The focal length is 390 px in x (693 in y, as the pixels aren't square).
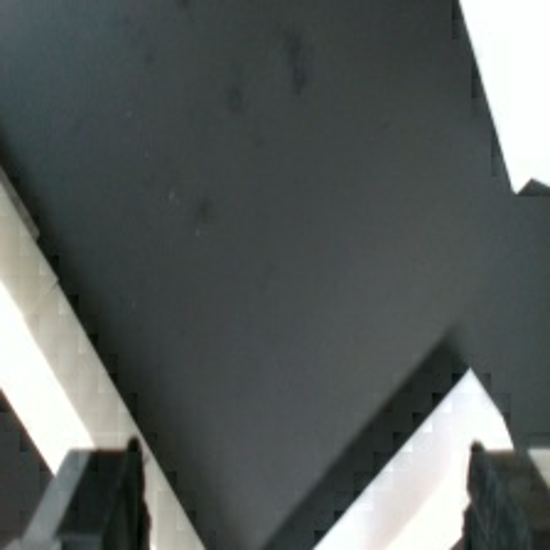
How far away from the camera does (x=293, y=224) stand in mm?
193

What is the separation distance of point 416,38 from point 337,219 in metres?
0.06

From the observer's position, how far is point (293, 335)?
20.3cm

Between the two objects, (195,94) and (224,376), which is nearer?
(195,94)

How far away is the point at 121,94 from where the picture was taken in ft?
0.59

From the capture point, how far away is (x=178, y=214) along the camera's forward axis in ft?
0.62

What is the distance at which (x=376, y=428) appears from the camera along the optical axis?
8.42 inches

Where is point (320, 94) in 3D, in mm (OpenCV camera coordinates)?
(20, -47, 184)

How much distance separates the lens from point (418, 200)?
19.5 centimetres

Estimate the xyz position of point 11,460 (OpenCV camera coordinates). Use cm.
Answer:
(-14.2, 5.7, 20.6)

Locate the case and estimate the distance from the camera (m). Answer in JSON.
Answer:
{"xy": [418, 467], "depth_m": 0.202}

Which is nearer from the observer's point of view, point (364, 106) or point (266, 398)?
point (364, 106)

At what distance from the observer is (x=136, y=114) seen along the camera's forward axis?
0.18 metres

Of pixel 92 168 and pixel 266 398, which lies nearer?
pixel 92 168

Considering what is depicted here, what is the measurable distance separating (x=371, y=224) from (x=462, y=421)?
0.07m

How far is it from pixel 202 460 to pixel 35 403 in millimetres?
82

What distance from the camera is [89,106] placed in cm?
18.0
